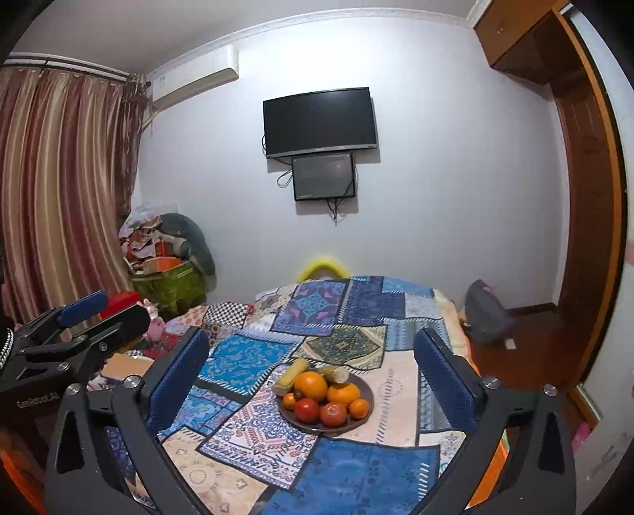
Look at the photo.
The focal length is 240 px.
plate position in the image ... (366, 388)
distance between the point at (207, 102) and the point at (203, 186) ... 727 millimetres
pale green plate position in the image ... not visible
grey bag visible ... YES
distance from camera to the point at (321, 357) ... 609 millimetres
